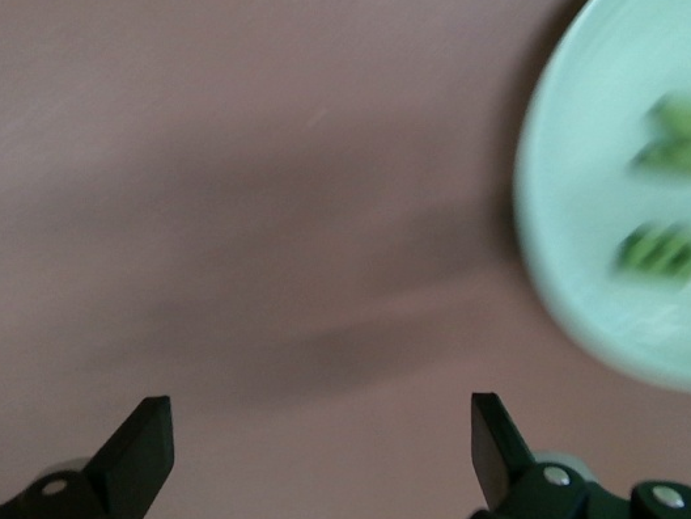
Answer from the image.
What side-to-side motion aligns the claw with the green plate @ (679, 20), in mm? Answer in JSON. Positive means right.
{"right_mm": 139}
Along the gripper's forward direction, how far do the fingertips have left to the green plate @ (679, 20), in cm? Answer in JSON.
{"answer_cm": 4.8}
